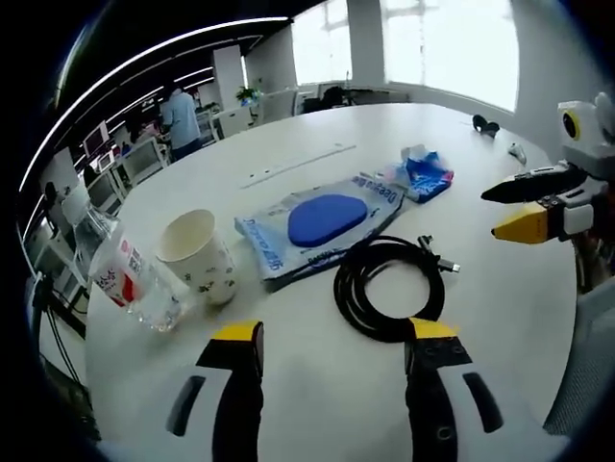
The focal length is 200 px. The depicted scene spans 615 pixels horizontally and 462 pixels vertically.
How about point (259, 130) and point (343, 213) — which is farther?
point (259, 130)

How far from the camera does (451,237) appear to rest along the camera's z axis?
22.8 centimetres

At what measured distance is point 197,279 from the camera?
0.146m

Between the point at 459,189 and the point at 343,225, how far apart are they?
247mm

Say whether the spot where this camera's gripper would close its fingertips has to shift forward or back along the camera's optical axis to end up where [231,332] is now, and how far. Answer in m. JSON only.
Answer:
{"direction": "back", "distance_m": 0.034}

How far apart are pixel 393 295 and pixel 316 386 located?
0.108m

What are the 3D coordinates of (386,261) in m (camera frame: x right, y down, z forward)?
(0.063, 0.025, 0.209)

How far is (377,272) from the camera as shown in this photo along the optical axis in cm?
20.3

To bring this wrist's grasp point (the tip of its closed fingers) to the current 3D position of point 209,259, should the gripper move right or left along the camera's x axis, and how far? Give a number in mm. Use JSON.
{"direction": "left", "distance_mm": 93}

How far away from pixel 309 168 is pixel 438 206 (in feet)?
0.827

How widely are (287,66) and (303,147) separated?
15.019ft

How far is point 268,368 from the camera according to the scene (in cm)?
14.0

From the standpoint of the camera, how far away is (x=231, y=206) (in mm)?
321

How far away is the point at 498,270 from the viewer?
181 mm

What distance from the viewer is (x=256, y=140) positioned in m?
0.621

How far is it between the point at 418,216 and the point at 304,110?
9.045ft

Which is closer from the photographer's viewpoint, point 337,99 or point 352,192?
point 352,192

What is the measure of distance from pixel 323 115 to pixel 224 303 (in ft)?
2.935

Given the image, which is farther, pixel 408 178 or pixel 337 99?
pixel 337 99

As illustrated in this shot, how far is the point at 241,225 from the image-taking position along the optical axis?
0.753 ft

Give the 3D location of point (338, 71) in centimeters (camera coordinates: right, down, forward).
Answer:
(19.2, -276.4, 257.3)

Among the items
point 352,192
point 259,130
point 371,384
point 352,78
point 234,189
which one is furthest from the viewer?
point 352,78

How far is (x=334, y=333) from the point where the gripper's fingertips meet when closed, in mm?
49

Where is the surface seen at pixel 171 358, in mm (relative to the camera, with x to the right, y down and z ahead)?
(-162, 125, 136)

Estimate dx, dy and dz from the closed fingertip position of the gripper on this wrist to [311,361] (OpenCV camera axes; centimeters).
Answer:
(-1.0, 5.0, 2.0)

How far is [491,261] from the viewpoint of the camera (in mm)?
192

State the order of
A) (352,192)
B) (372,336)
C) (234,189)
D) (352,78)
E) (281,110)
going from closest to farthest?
(372,336) → (352,192) → (234,189) → (281,110) → (352,78)
